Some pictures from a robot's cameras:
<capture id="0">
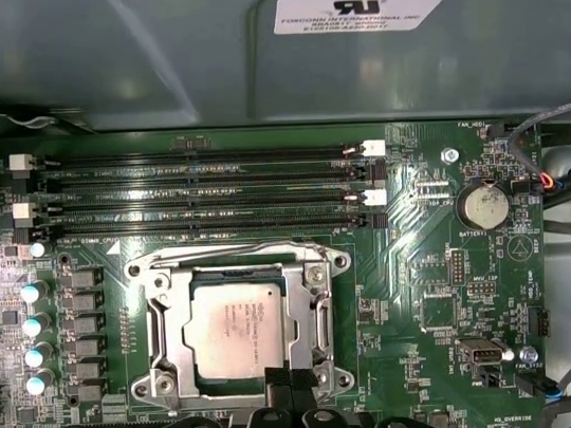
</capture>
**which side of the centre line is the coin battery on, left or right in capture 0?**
right

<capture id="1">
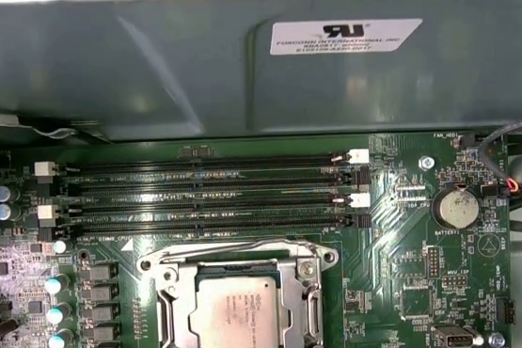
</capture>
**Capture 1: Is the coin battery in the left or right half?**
right

